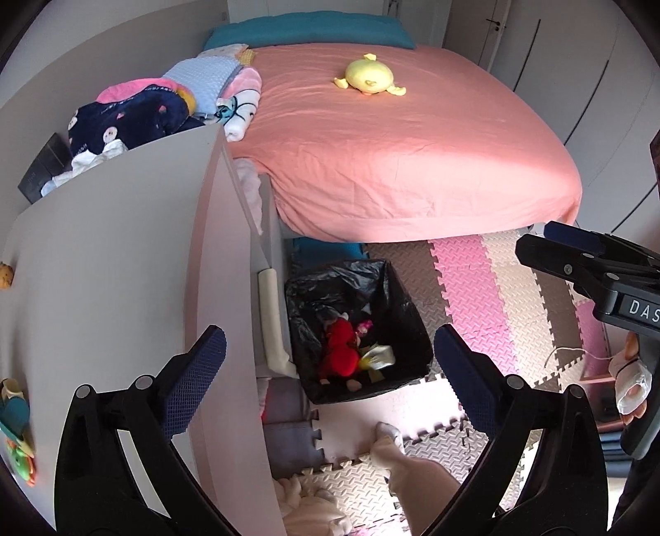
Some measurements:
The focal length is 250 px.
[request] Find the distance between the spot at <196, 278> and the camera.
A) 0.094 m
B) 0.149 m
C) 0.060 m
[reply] B
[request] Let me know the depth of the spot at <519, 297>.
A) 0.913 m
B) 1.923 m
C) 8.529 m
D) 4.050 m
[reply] A
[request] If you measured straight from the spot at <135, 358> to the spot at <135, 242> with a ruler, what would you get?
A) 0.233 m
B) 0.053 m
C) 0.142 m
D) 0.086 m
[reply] D
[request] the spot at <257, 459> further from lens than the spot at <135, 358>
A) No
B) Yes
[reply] B
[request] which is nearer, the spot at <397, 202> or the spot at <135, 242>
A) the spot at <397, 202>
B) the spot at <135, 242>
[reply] B
